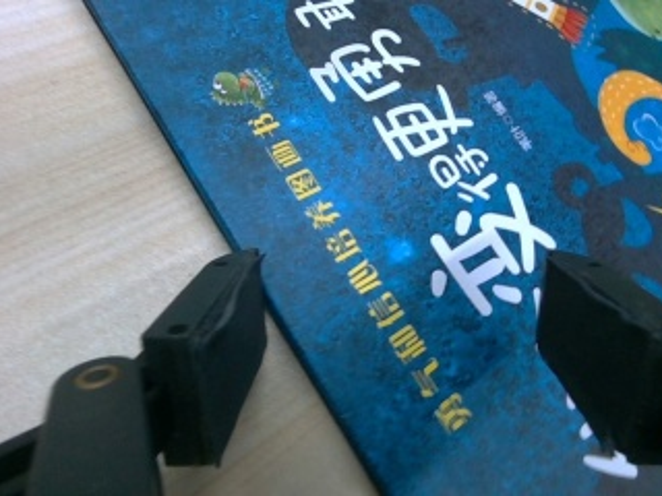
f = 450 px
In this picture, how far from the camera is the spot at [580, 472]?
About 3.7 inches.
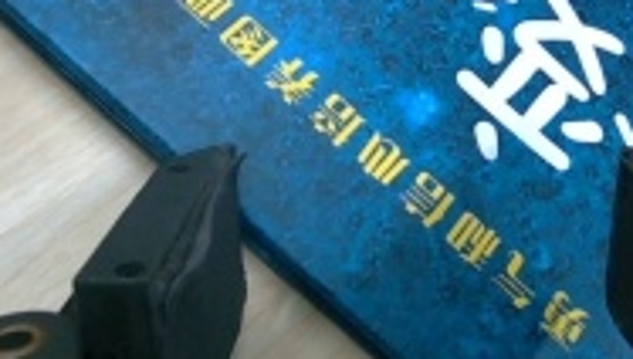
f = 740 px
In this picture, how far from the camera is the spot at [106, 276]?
About 2.6 inches.
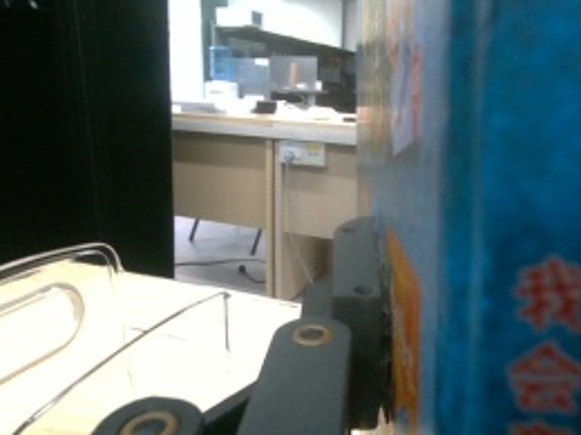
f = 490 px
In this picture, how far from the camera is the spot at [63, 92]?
About 52.3 inches.
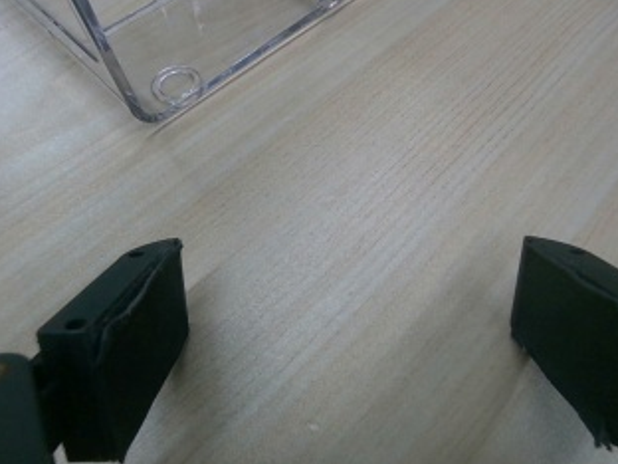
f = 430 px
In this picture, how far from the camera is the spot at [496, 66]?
About 6.0 inches.
